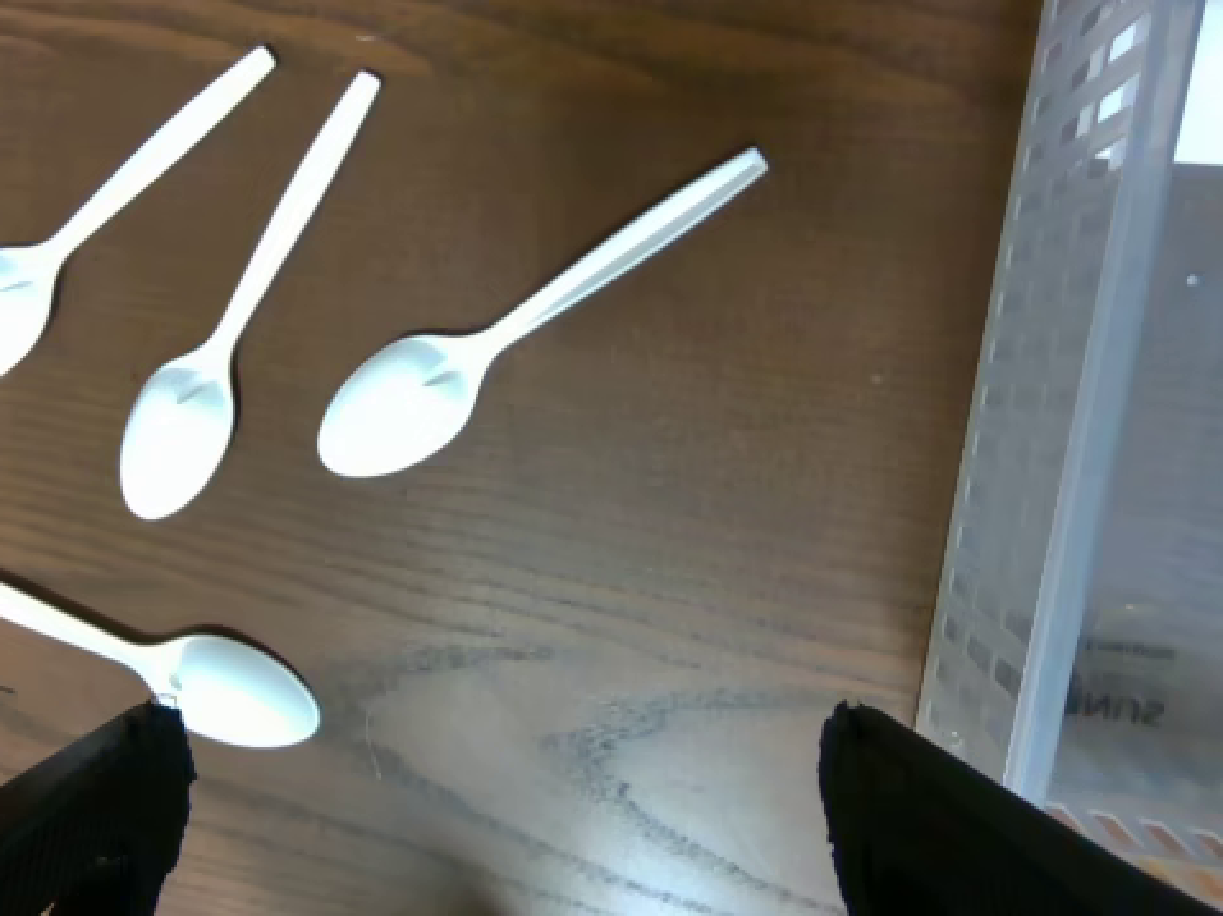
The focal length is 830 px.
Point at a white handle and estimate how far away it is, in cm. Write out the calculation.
Location: (228, 88)
Edge pixels: (58, 255), (265, 49)
Size in the image = √((265 - 58)² + (255 - 49)²) = 292 px
Real size ≈ 10.1 cm
Distance = focal length × real size / size in the image = 830 × 10.1 / 292 = 28.7 cm
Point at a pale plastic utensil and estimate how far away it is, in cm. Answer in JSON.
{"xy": [177, 431], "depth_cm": 28.6}
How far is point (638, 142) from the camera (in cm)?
25.8
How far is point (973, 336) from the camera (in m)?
0.25
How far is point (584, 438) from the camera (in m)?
0.27
